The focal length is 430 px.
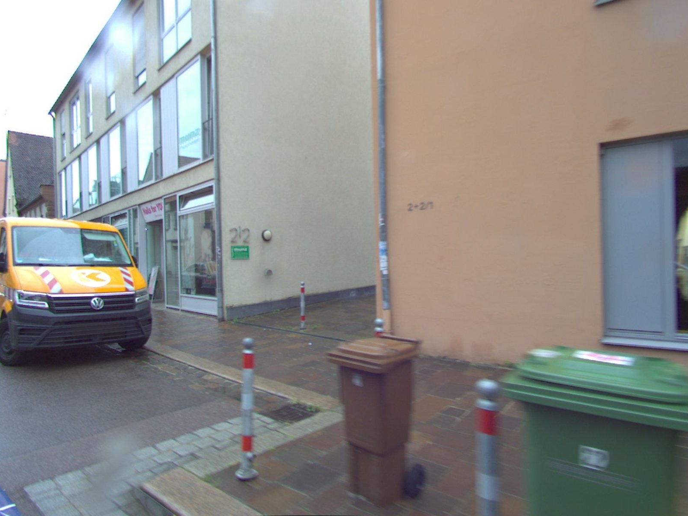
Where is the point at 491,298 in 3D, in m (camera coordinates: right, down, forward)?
(1.93, 0.51, 5.81)

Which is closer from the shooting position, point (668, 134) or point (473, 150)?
point (668, 134)

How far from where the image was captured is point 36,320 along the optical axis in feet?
18.4

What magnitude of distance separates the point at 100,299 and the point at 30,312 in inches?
34.7

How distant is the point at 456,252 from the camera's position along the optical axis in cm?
607

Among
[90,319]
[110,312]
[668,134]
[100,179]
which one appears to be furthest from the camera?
[100,179]

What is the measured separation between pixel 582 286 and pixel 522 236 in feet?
2.86

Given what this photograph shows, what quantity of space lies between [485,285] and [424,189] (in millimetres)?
1560

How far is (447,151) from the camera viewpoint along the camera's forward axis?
20.0 ft

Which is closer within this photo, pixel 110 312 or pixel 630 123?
pixel 630 123

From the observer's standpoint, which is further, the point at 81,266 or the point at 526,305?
the point at 81,266

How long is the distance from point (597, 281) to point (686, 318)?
0.89 meters

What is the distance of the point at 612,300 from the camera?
17.1ft

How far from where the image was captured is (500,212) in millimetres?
5732

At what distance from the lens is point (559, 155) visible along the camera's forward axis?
5368mm

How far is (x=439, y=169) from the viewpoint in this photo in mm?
6169

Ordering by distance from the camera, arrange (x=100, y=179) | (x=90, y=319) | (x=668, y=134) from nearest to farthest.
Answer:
(x=668, y=134) → (x=90, y=319) → (x=100, y=179)

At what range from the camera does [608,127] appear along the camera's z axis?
201 inches

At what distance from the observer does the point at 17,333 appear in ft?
18.5

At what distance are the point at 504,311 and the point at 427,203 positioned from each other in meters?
1.79

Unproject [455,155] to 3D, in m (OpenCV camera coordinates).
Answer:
(1.53, -1.37, 6.05)

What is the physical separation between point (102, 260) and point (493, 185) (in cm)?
640

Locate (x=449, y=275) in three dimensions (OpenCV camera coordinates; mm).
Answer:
(1464, 246, 6146)
